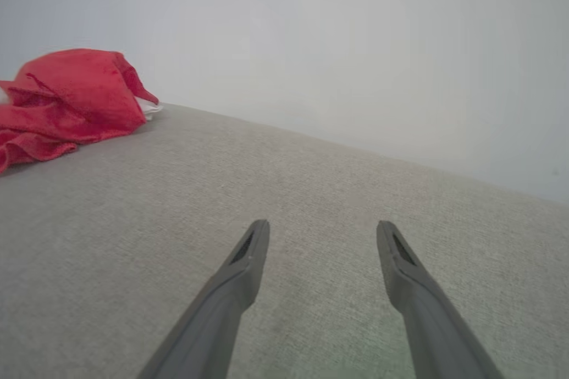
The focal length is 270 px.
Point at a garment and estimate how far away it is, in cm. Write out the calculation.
Location: (61, 98)
Edge pixels: (39, 57), (69, 152)
Size in the image = √((69 − 39)² + (152 − 57)²) = 100 px
Real size ≈ 11.1 cm
Depth = focal length × real size / size in the image = 270 × 11.1 / 100 = 30.0 cm
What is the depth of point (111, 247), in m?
0.184
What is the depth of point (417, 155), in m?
0.552
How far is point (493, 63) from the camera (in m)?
0.422
